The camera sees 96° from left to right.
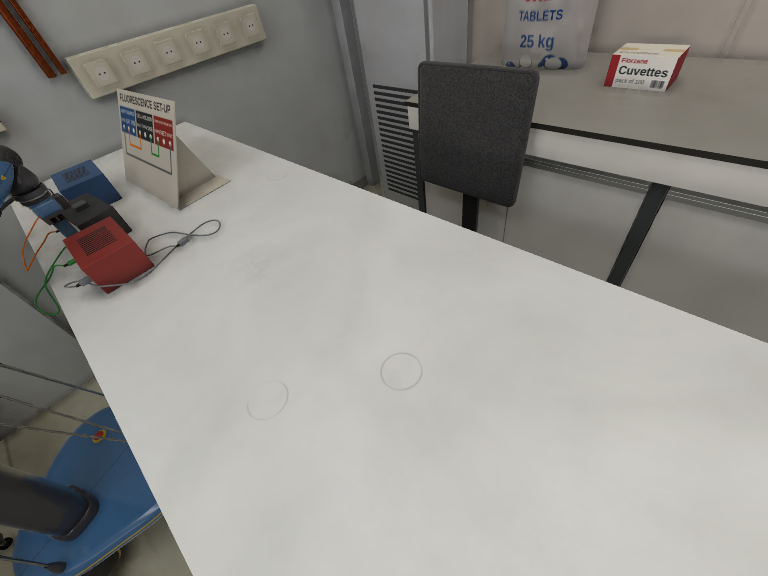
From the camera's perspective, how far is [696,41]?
128.9 cm

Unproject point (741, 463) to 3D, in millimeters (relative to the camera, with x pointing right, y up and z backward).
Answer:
(438, -215, -424)

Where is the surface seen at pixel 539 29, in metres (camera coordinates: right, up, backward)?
(0.601, 0.998, -1.334)

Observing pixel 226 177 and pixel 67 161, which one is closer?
pixel 226 177

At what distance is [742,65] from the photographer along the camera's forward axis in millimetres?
1199

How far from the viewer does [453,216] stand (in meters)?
1.701

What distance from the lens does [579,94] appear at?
1229 mm

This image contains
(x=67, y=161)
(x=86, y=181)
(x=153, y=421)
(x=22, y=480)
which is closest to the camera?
(x=153, y=421)

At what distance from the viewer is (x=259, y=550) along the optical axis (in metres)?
0.434

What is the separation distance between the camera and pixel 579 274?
665 millimetres

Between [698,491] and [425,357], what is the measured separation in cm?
37.3

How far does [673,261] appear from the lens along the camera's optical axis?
1132 mm

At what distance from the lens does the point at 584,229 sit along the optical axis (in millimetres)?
1275

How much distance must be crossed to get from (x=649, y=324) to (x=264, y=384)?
65.5cm

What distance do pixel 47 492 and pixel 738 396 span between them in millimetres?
1578

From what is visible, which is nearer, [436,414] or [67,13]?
[436,414]

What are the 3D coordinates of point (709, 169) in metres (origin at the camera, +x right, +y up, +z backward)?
(0.854, 0.311, -0.906)

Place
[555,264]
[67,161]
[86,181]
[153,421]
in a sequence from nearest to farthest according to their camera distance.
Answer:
[153,421]
[555,264]
[86,181]
[67,161]

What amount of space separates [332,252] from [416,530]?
573 mm

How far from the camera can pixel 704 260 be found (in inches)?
42.07

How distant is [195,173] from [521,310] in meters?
1.088

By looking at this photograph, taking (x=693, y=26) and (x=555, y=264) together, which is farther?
(x=693, y=26)

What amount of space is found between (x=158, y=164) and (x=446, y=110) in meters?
0.960
